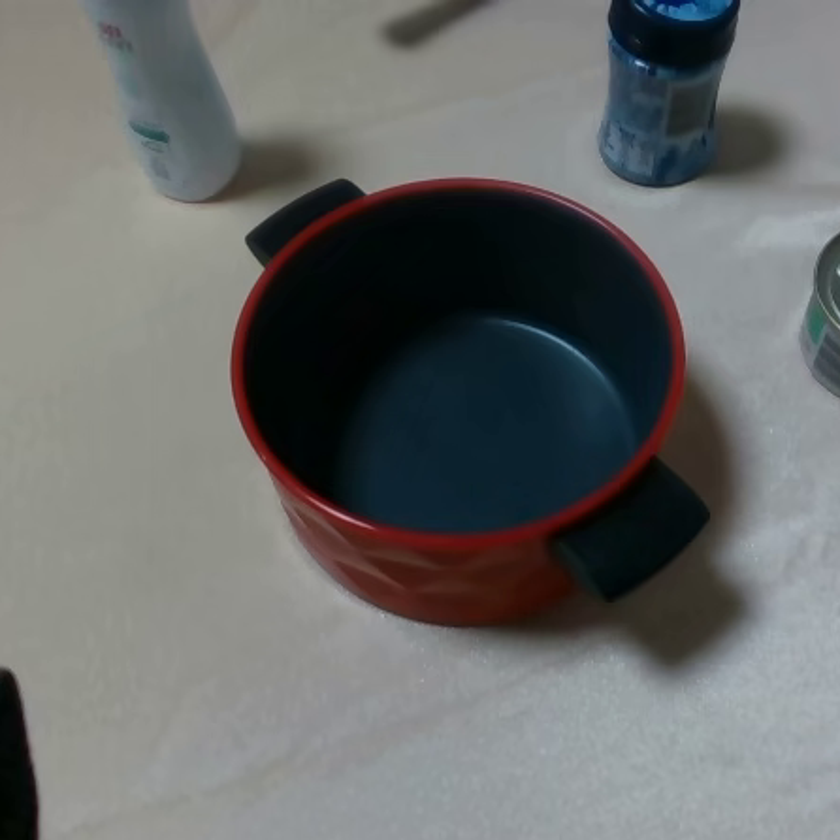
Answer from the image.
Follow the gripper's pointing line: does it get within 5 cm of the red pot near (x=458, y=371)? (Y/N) N
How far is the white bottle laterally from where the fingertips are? left 10.8 cm
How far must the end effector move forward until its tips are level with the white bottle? 37.2 cm
